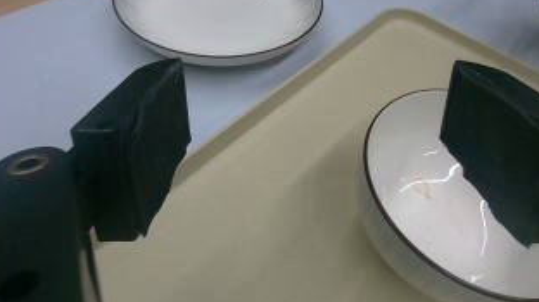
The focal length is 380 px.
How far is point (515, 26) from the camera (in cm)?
40.2
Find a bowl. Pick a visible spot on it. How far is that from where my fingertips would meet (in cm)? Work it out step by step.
Where the fingertips would meet: at (306, 85), depth ≈ 10.8 cm
Bowl: at (218, 2), depth ≈ 36.5 cm
Ahead = object depth − fingertip depth = 36.5 − 10.8 = 25.7 cm
Right of the fingertips ≈ -7.5 cm
Down from the fingertips ≈ -9.2 cm
Straight-line distance = √(ahead² + right² + down²) = √(25.7² + (-7.5)² + (-9.2)²) = 28.3 cm
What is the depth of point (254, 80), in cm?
30.5
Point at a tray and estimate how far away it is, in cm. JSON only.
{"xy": [256, 244], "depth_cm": 21.1}
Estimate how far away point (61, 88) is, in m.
0.277
